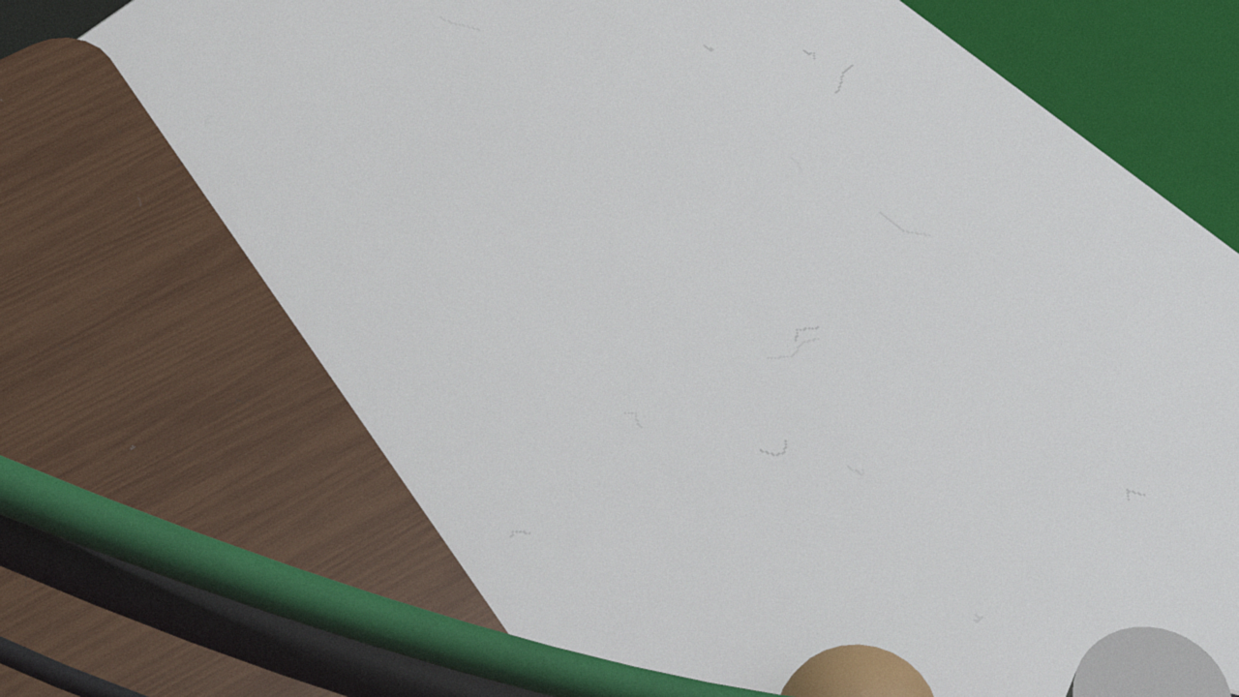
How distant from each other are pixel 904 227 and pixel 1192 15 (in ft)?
3.509

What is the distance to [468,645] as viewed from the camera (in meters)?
0.418

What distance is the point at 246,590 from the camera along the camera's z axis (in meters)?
0.401

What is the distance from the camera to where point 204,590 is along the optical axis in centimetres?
40.0

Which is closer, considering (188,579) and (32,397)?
(188,579)

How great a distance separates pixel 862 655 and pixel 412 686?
7.71 inches

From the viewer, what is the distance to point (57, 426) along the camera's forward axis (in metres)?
0.672

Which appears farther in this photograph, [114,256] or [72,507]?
[114,256]

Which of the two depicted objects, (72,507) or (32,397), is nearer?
(72,507)

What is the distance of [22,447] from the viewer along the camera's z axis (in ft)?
2.192

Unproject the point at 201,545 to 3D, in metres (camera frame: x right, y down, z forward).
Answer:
(-0.065, 0.031, 0.397)

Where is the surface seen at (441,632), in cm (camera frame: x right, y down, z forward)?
(-2.9, 4.6, 41.6)

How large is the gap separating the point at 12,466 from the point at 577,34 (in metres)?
0.390

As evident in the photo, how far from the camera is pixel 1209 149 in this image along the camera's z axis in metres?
1.661

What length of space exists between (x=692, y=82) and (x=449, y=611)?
0.182m

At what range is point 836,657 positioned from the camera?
1.981ft

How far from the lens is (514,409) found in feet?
2.227

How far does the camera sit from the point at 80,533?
38.6 centimetres

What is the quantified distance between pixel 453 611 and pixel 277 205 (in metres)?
0.136

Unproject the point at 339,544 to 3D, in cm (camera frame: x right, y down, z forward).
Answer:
(-7.2, 5.0, 65.5)
